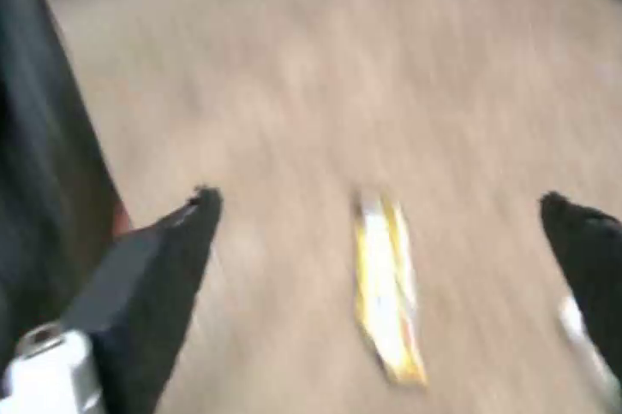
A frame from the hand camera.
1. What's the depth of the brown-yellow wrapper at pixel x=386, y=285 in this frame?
Estimated at 21.5 inches.
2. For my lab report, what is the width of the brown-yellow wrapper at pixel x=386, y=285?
I'd estimate 3.3 inches.
